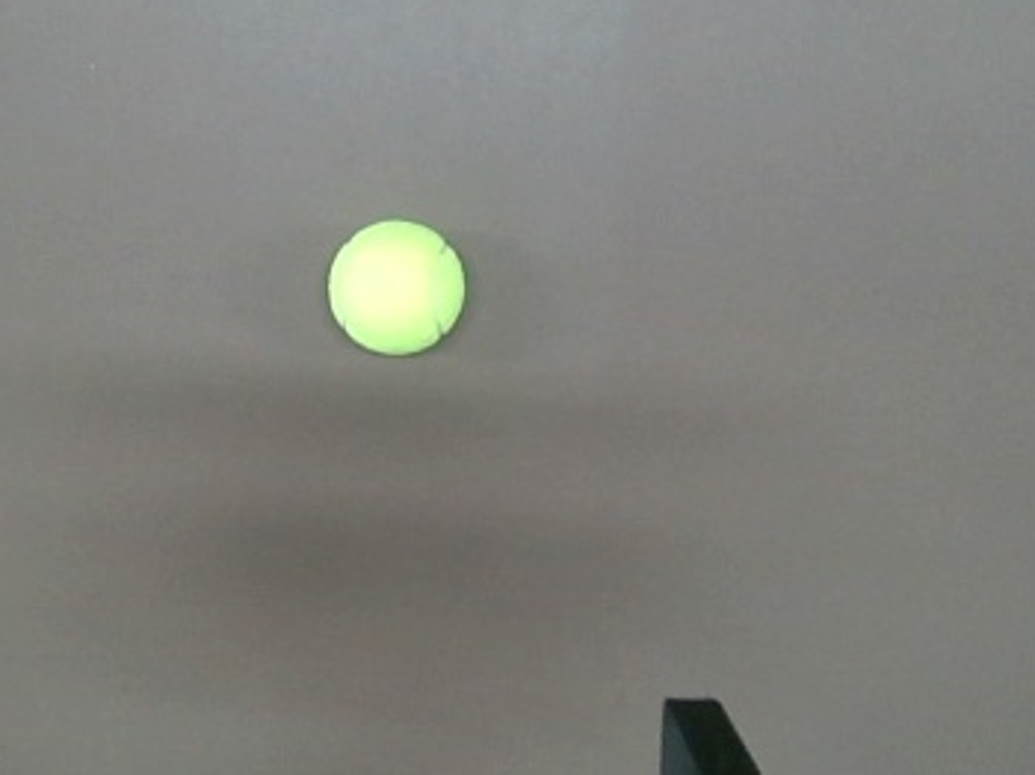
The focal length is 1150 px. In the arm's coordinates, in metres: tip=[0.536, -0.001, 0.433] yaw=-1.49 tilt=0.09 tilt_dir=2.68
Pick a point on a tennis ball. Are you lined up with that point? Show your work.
Tennis ball: pixel (394, 273)
Where the gripper would land: (416, 281)
Error right in the image ≈ -0.010 m
Error up in the image ≈ 0.004 m
Image right, in the arm's axes = (cos(yaw), sin(yaw)) = (cos(-1.49), sin(-1.49)) = (0.081, -0.997)
Image up, in the arm's axes = (-sin(yaw), cos(yaw)) = (0.997, 0.081)
Move = error right × image right + error up × image up = -0.010 × (0.081, -0.997) + 0.004 × (0.997, 0.081) = (0.003, 0.010) m
Target = tip + move = (0.536, -0.001) + (0.003, 0.010) = (0.539, 0.009) m
Length of the move = √(0.003² + 0.010²) = 0.010 m
Lined up (within 0.02 m)? 0.010 < 0.02, so yes
